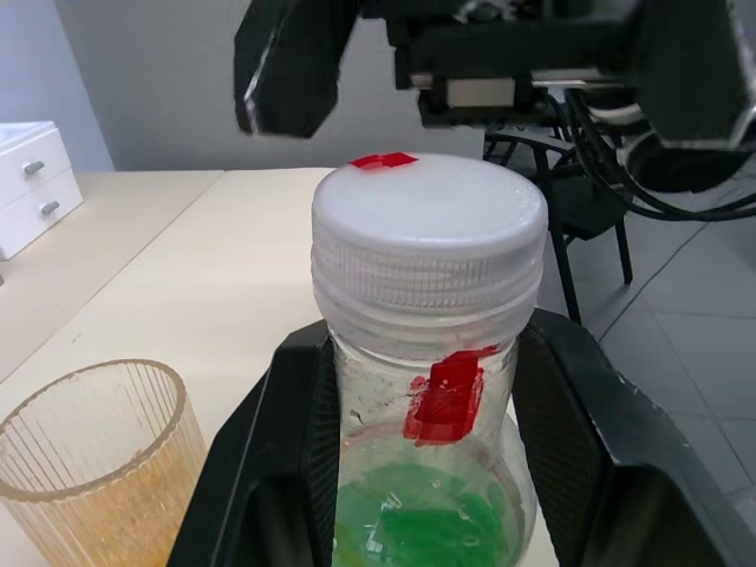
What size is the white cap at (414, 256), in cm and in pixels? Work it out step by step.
Physical size ≈ 3.3 cm
Edges: (312, 256), (541, 256)
Size in the image = 541 − 312 = 229 px
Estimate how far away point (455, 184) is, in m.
0.074
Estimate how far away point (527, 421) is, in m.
0.080
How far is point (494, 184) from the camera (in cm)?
7.3
